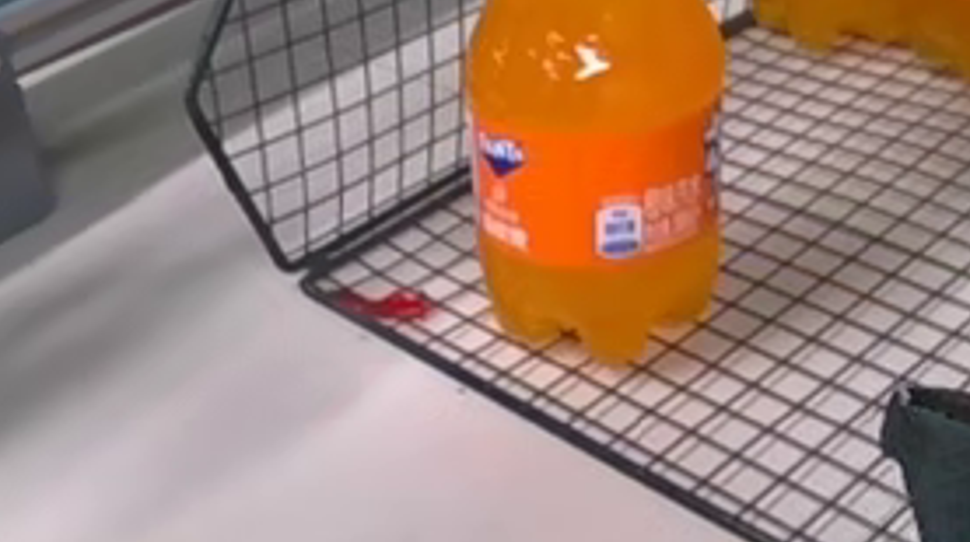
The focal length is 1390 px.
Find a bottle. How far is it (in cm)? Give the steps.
Location: (593, 54)
Edge pixels: (475, 20), (713, 12)
Apparent size = √((713 - 475)² + (20 - 12)²) = 238 px
Real size ≈ 5.4 cm
Distance = focal length · real size / apparent size = 1390 · 5.4 / 238 = 31.5 cm
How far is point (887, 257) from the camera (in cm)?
37.9
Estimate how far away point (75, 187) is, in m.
0.477
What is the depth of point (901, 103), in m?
0.443
